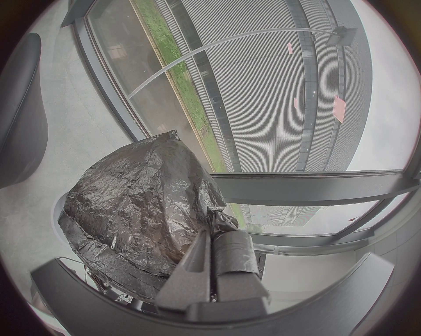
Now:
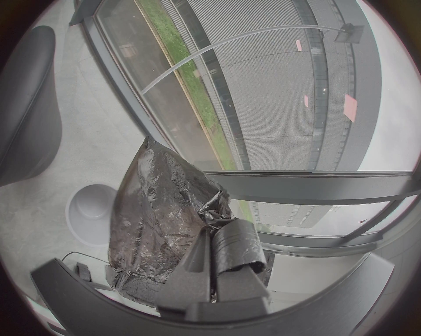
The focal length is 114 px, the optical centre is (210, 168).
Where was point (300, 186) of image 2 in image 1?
[290, 188]
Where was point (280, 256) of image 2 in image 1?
[271, 255]
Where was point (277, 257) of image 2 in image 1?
[268, 257]
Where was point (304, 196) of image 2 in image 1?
[293, 198]
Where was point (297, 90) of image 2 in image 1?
[287, 93]
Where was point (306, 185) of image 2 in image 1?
[296, 187]
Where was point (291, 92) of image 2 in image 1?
[281, 94]
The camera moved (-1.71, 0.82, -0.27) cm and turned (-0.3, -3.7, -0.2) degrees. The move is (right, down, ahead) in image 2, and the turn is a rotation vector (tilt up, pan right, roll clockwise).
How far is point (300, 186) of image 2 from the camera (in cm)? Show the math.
In image 1: (290, 188)
Lens distortion: too large to triangulate
Depth by eye ≈ 50.1 cm
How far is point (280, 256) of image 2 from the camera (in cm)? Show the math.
In image 1: (271, 255)
Lens distortion: too large to triangulate
Depth by eye ≈ 144.3 cm
